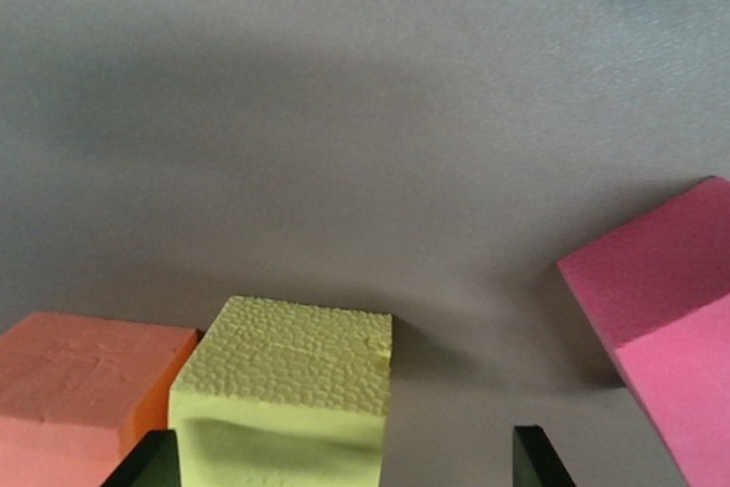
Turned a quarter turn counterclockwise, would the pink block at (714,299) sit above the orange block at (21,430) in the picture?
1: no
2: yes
2

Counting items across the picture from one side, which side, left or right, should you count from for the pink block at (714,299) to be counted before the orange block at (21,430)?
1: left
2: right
2

